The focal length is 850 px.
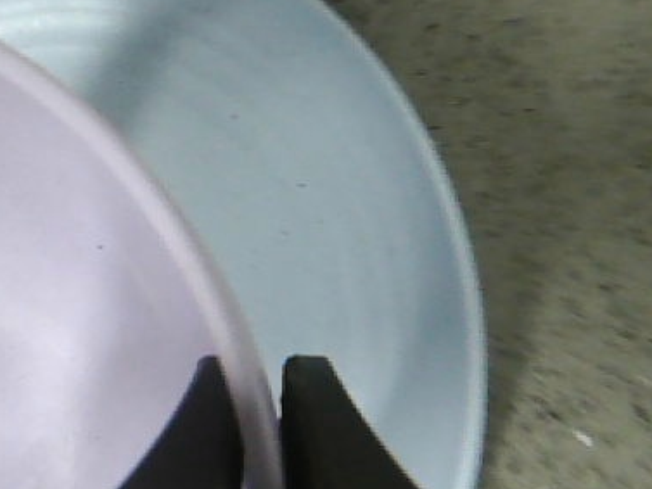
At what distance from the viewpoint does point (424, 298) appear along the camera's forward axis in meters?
0.201

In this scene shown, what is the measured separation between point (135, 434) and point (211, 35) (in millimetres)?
115

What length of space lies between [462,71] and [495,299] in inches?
2.37

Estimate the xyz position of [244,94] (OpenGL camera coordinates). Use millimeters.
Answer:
(-21, 39, -220)

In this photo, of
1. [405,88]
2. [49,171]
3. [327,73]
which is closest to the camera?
[49,171]

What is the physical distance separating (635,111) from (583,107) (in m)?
0.012

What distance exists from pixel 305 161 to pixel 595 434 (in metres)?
0.096

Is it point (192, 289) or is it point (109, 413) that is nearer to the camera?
point (192, 289)

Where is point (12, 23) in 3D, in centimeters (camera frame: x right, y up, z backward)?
(-8.5, 6.0, -22.7)

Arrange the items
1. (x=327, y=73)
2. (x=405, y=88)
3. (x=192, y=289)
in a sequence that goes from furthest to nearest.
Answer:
(x=405, y=88) → (x=327, y=73) → (x=192, y=289)

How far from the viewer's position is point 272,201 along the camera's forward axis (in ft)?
0.718

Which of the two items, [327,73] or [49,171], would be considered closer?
[49,171]

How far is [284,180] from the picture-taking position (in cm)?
21.9

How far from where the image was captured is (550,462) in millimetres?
214

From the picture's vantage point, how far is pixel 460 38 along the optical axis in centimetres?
22.8

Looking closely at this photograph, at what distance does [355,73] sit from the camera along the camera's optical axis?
20.1 cm

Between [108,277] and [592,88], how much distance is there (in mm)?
140

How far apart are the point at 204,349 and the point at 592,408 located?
0.121 m

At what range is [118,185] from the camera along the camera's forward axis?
0.393 ft

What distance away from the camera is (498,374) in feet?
0.715

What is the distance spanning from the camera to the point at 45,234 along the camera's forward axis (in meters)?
0.144

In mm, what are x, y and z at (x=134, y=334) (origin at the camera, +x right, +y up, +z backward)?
(-32, -15, -142)

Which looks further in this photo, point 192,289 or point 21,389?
point 21,389
